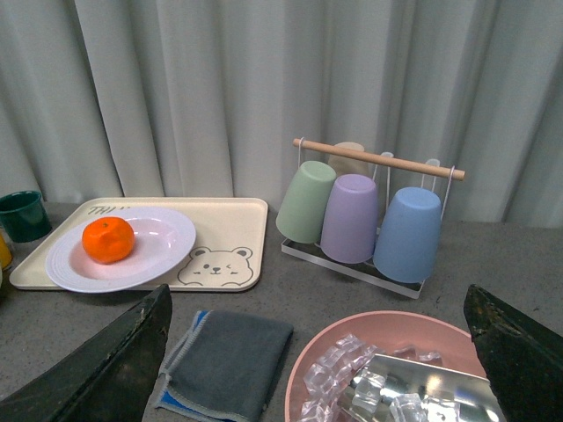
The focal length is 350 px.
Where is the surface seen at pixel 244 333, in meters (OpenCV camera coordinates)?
(-0.045, 0.143, 0.423)

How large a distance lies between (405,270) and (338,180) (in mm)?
143

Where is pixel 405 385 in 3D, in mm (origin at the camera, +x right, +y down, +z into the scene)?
(106, 146, 298)

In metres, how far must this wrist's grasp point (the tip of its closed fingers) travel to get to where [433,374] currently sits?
0.26

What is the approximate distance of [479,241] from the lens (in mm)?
628

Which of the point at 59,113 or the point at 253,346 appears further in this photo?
the point at 59,113

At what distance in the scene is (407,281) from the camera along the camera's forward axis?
0.45 metres

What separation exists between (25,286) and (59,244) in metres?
0.08

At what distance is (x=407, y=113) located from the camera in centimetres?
64.1

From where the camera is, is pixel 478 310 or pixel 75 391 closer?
pixel 75 391

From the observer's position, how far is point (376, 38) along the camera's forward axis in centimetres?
54.4

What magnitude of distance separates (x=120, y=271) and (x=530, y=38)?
734 mm

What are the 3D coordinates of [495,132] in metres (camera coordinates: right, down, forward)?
(0.383, -0.149, 0.621)

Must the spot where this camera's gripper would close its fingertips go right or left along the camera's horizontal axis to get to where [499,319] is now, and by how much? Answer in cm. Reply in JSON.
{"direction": "right", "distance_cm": 4.5}

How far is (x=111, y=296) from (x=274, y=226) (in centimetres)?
30.3

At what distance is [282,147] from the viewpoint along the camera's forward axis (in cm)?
63.4

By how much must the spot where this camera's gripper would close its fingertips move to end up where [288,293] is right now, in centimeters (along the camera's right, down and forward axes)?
(0.1, 9.1, 41.1)

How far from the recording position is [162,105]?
2.093 ft

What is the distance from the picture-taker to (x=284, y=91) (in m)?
0.58

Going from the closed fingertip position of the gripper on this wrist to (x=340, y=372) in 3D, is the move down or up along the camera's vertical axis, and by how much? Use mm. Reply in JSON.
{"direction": "down", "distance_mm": 120}

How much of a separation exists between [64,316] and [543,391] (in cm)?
54.4

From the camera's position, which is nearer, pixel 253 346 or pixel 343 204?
pixel 253 346

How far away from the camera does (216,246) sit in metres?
0.61

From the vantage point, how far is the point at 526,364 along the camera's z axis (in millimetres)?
77

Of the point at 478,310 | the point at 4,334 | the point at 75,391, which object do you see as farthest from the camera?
the point at 4,334

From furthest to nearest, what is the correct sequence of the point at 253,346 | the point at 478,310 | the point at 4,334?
the point at 4,334 → the point at 253,346 → the point at 478,310

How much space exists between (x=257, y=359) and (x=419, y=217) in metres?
0.25
